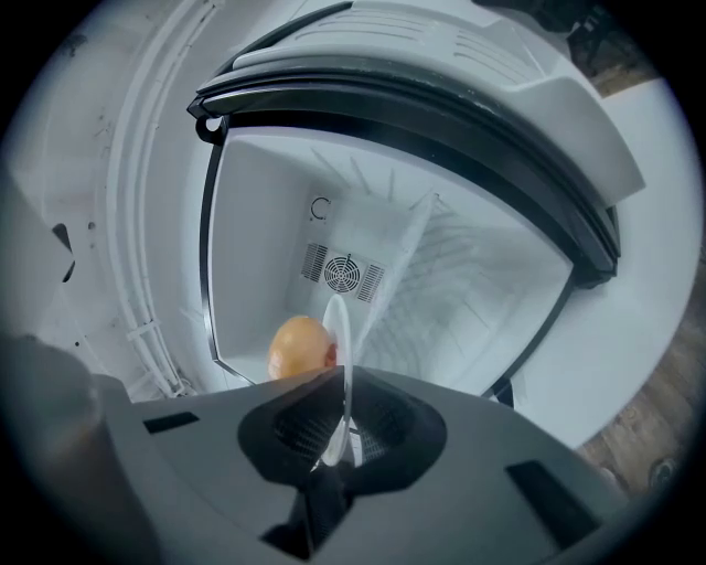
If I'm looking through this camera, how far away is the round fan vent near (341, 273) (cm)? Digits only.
36.8
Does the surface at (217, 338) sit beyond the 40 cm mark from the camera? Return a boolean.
False
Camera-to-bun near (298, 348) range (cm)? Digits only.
13.8
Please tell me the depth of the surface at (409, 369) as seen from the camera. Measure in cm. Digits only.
37.9
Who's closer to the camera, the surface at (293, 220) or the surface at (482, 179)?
surface at (482, 179)
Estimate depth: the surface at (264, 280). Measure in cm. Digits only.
31.7
